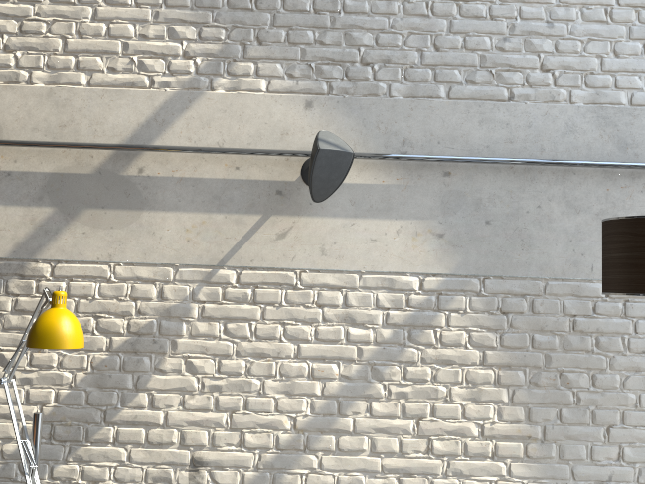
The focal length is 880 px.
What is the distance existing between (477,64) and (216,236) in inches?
55.3

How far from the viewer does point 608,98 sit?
3.89 meters

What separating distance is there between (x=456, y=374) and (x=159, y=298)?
1.34 metres

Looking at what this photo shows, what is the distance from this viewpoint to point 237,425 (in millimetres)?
3861

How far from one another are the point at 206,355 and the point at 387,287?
33.0 inches

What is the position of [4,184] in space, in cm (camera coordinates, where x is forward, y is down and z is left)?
(394, -26, 141)

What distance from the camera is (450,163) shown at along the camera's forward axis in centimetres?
390

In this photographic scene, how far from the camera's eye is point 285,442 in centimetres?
385

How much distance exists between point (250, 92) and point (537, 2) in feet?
4.50

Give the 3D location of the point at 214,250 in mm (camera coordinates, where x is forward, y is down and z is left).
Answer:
(3901, 37, 476)

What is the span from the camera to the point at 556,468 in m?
3.82

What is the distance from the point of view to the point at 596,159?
3885 mm

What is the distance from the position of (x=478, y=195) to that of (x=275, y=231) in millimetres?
913

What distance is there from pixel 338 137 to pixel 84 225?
3.92 feet

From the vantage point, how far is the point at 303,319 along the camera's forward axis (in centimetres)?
388

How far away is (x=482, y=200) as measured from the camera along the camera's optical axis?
389 cm

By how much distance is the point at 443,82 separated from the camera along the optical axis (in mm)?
3924

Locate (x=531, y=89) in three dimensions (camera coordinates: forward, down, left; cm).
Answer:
(391, -69, -94)
